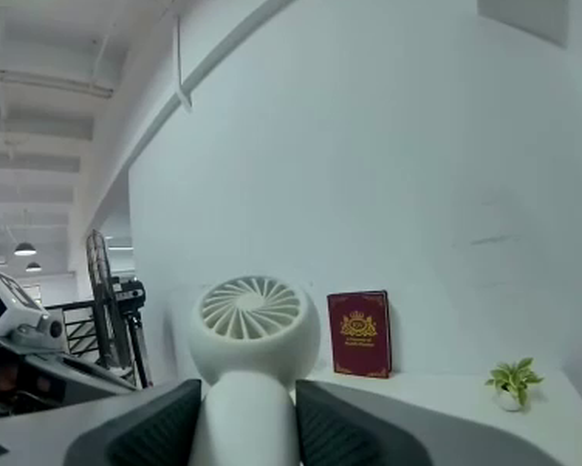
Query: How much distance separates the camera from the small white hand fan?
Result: 11.1 cm, roughly.
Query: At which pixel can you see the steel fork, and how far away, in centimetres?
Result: I can't answer that: there isn't a steel fork in the photo.
